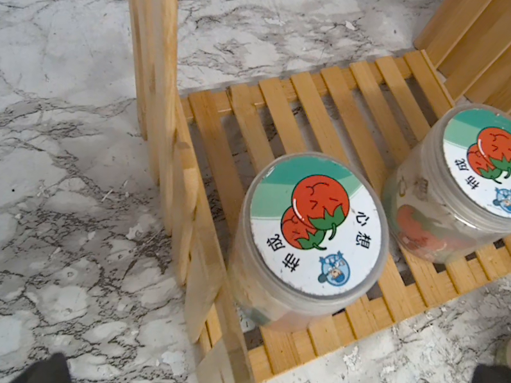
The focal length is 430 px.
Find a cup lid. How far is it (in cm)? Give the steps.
Position in the image: (315, 213)
Edges: (304, 154), (330, 298)
Apparent span = sqrt((330 - 304)**2 + (298 - 154)**2) = 146 px
True span ~ 7.5 cm
Depth = focal length * true span / apparent span = 430 * 7.5 / 146 = 22.1 cm
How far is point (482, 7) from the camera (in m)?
0.368
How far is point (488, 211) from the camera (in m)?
0.260
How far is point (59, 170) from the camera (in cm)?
32.6
